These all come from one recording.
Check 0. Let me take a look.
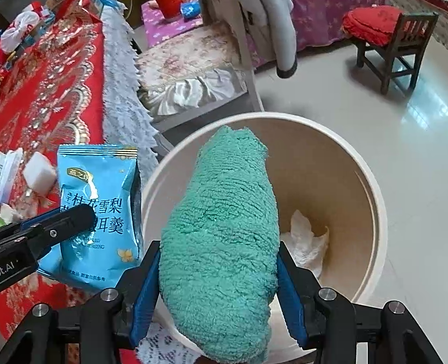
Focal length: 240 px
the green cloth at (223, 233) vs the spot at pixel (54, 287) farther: the spot at pixel (54, 287)
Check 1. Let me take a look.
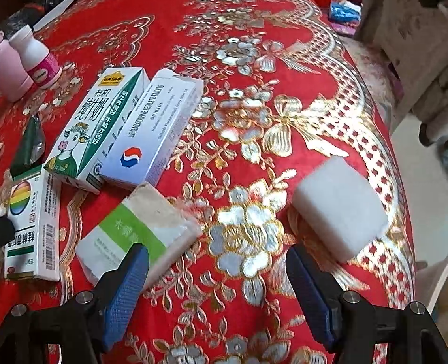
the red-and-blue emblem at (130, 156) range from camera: 17 centimeters
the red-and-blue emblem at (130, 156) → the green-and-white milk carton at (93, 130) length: 4 centimeters
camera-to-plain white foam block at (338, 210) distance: 13 centimeters
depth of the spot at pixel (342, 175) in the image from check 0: 25 centimeters
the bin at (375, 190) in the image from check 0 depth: 20 centimeters
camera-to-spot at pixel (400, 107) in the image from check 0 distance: 97 centimeters
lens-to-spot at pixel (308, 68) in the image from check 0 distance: 122 centimeters
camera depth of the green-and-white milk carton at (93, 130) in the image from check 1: 17 centimeters
